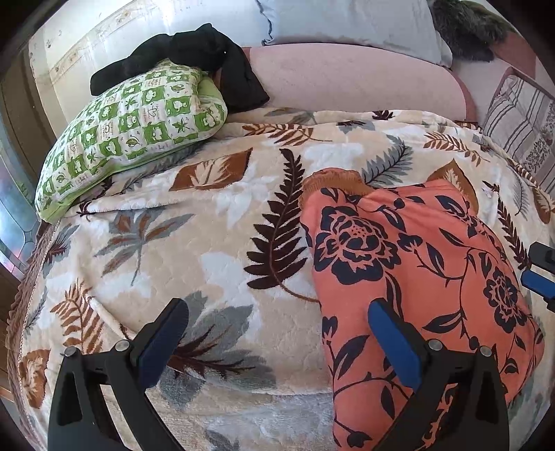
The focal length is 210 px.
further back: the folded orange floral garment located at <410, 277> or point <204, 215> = point <204, 215>
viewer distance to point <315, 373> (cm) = 13.8
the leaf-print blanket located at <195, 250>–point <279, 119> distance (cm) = 32.9
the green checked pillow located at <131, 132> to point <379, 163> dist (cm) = 41.9
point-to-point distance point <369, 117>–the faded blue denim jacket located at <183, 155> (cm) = No faded blue denim jacket in view.
